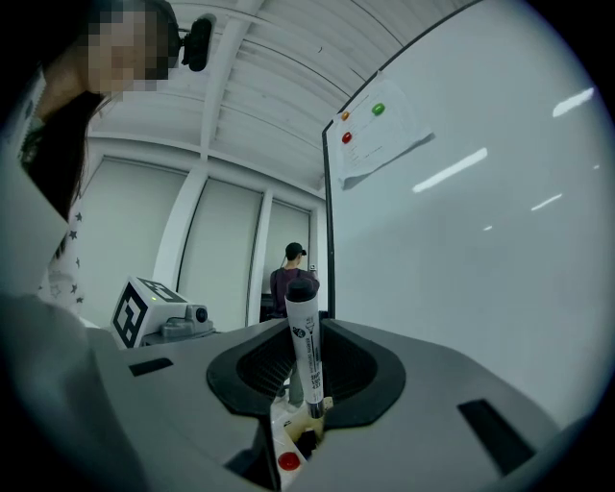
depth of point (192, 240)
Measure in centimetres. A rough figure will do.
136 cm from the camera.
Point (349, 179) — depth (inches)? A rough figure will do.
About 11 in.
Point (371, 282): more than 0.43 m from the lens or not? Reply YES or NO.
NO
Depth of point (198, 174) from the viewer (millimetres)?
The camera is 1428 mm from point (198, 174).
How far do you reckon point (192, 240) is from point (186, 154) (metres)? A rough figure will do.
Looks like 1.17 m.
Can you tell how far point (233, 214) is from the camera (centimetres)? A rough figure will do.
166 cm, roughly.
